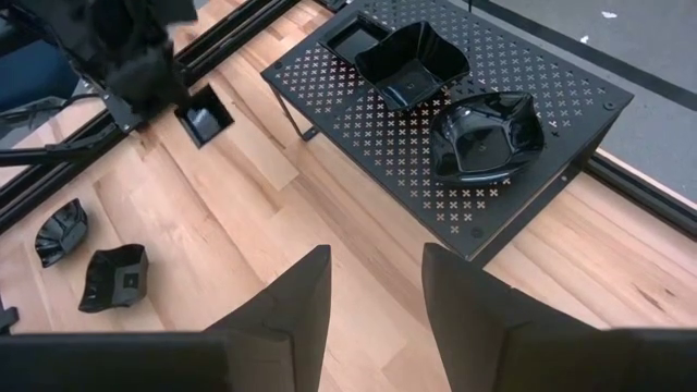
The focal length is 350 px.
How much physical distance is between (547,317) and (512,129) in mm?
276

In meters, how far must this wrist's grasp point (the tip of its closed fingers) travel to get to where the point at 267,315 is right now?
0.05

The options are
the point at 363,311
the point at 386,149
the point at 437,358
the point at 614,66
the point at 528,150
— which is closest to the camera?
the point at 528,150

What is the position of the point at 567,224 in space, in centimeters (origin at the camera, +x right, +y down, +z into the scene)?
(25.8, 3.1, 40.7)

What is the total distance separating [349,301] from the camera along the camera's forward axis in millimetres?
425

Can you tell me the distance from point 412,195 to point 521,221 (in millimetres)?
181

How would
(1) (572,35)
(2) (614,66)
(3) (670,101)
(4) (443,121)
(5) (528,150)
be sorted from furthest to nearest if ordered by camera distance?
(1) (572,35) → (2) (614,66) → (3) (670,101) → (4) (443,121) → (5) (528,150)

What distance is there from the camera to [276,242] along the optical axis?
1.578 feet

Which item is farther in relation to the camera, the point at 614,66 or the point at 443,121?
the point at 614,66

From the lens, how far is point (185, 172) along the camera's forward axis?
1.868ft

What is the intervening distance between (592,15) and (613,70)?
322 mm

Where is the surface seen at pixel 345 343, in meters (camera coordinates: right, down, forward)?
(0.000, 0.167, 0.405)

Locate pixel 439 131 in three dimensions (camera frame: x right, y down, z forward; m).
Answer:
(0.082, -0.058, 0.308)

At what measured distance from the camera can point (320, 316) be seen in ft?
0.27

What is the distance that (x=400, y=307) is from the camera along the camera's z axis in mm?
409

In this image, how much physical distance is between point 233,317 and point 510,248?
40.8 centimetres

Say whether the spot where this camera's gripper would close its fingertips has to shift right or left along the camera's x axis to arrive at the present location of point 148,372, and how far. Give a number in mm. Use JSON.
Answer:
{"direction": "left", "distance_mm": 31}

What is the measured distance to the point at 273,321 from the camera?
6.0 cm

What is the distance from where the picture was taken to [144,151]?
2.002 ft

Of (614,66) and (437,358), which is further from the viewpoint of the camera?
(614,66)

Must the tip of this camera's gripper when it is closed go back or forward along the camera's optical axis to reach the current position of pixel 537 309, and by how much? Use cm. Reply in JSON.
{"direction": "back", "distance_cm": 4.3}

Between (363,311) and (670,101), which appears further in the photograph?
(670,101)

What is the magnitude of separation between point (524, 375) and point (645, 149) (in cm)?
160.8

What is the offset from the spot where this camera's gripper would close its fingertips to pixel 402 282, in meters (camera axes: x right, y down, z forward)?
(0.057, 0.082, 0.311)

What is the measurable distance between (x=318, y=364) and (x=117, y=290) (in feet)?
1.68

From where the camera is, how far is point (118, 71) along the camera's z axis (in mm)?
343

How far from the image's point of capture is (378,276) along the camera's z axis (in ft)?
1.41
